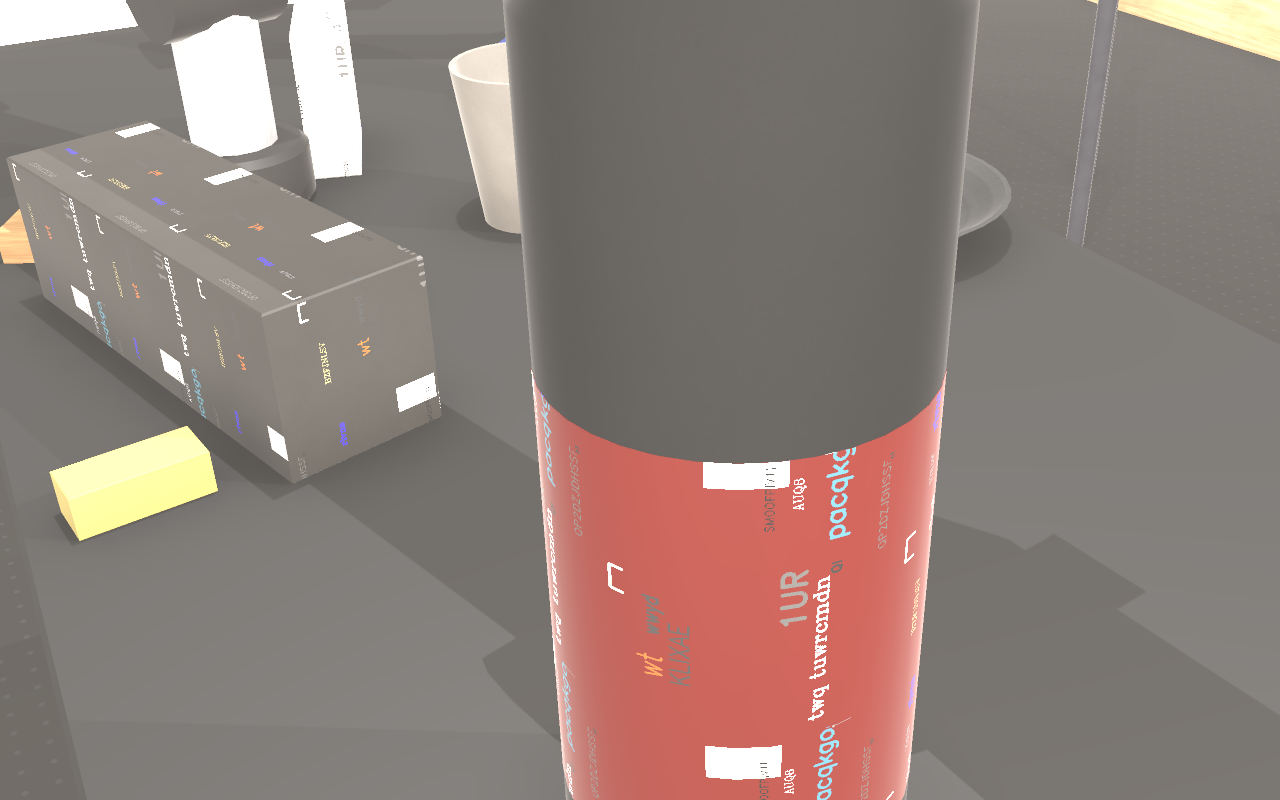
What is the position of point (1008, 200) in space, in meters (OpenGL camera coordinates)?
(0.185, 0.100, -0.702)

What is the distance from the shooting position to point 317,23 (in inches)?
31.42

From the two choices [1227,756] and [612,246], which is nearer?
[612,246]

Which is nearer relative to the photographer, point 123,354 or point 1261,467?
point 1261,467

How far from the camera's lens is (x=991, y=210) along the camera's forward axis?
700mm

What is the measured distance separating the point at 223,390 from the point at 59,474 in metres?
0.071

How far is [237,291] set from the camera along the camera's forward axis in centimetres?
52.2

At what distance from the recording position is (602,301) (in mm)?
255

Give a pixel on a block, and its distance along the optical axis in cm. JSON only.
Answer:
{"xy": [133, 482], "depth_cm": 51.7}

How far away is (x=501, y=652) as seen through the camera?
453 mm

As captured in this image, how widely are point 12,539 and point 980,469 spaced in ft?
4.851

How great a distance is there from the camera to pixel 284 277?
1.743ft

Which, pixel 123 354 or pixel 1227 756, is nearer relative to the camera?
pixel 1227 756

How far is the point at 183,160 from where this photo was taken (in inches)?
25.39

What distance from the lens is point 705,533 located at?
0.888ft

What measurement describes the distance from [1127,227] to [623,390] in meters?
2.321

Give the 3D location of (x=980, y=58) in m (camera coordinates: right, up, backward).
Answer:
(0.794, 0.796, -3.259)

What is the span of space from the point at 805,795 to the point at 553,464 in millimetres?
93
